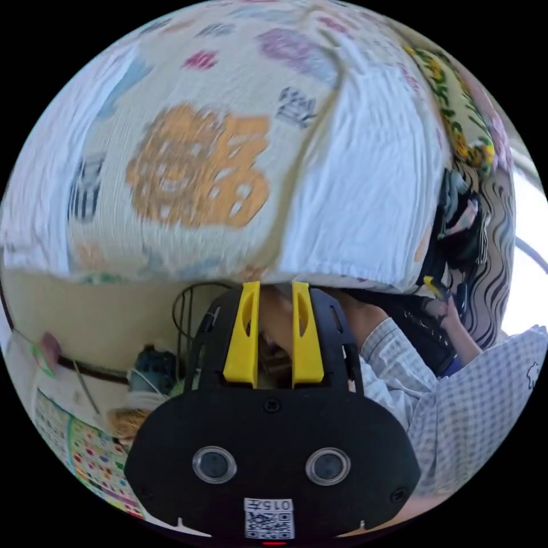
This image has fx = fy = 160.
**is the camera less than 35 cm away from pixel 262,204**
yes

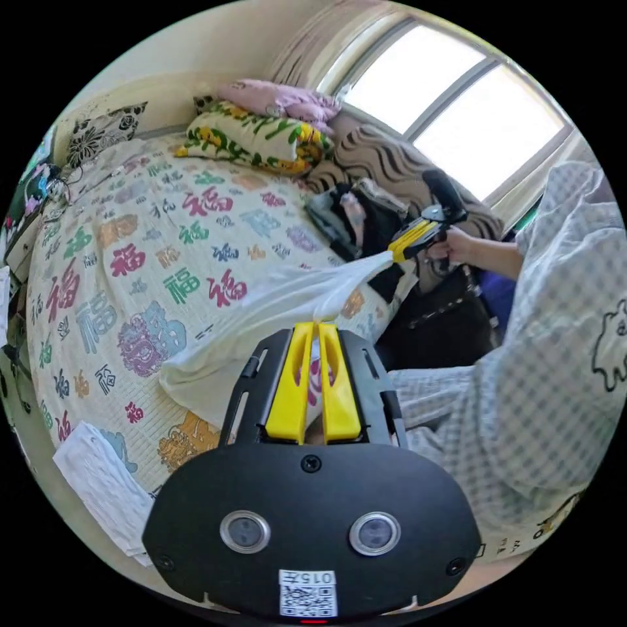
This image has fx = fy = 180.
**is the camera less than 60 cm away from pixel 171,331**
yes

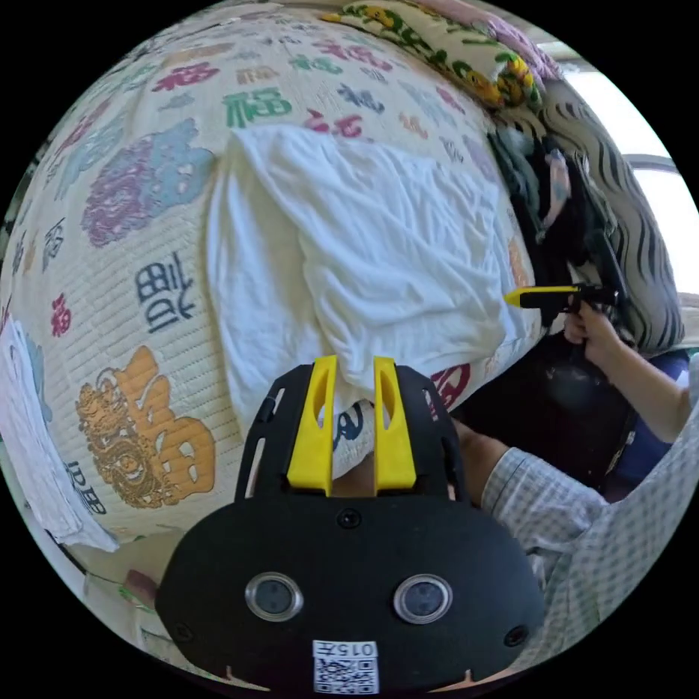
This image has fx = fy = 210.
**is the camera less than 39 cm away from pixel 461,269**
yes

